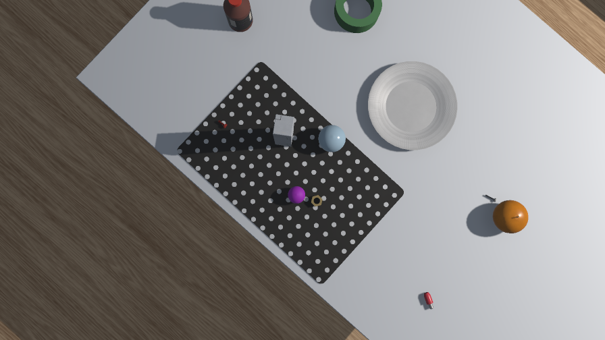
measured depth of the plate @ (412, 105): 1.33 metres
the ball @ (331, 138) → the plate @ (412, 105) length: 0.24 metres
the box @ (283, 130) camera distance: 1.13 metres
distant one of the surface at (430, 81), the surface at (109, 211): the surface at (109, 211)
the ball @ (331, 138)/the surface at (5, 227) closer to camera: the ball @ (331, 138)
